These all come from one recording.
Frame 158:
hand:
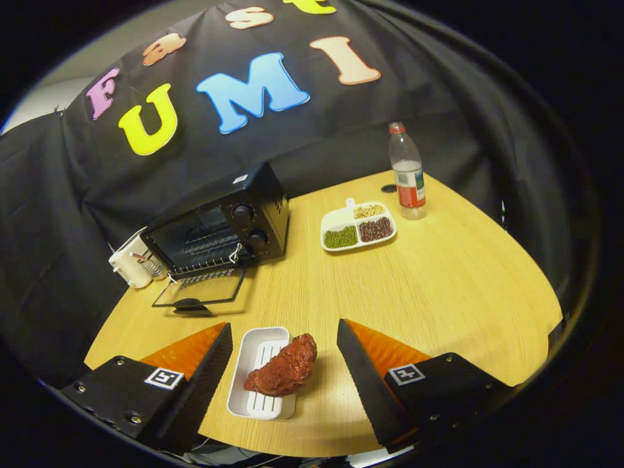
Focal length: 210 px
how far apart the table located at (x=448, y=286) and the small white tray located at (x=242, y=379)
I get 30.1cm.

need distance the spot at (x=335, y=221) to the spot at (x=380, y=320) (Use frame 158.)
About 27.3cm apart.

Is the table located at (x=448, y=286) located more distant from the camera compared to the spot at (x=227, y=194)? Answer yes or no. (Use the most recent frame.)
no

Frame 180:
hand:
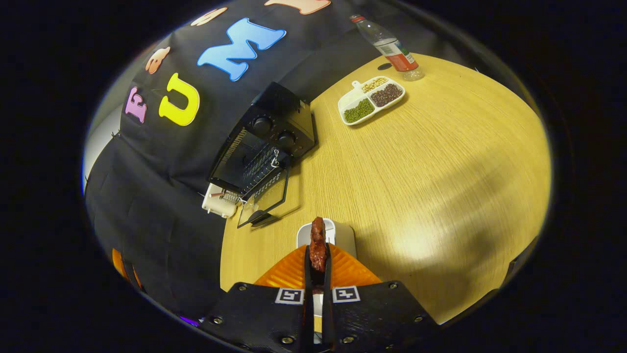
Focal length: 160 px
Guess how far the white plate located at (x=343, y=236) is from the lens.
That's 16.4cm.

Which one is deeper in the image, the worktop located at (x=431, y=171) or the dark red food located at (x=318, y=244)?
I'd go with the worktop.

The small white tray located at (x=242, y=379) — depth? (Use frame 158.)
The camera is 18.5cm from the small white tray located at (x=242, y=379).

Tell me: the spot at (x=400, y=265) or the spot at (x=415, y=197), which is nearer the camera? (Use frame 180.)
The spot at (x=400, y=265) is the nearer one.

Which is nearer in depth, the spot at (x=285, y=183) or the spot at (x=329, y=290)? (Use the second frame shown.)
The spot at (x=329, y=290), it seems.

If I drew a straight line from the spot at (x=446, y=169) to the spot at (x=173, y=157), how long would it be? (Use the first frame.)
They're about 101.3cm apart.

